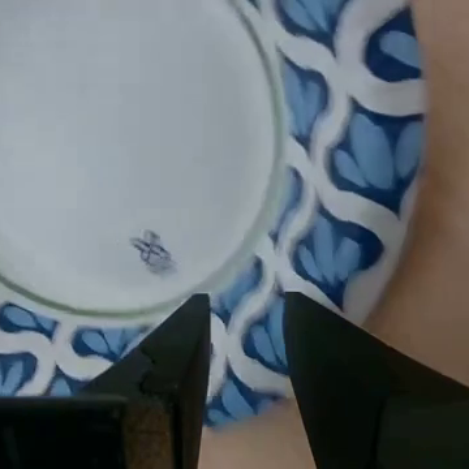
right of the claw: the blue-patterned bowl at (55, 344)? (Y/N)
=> N.
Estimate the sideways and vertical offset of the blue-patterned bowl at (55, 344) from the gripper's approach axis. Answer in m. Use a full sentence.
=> The alignment correction needed for the blue-patterned bowl at (55, 344) in the gripper's frame is 0.067 m left and 0.039 m down.
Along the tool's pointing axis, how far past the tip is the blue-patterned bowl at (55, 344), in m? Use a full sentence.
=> Counting only the direction the gripper points, the blue-patterned bowl at (55, 344) is ahead of the jaw tips by 0.039 m.
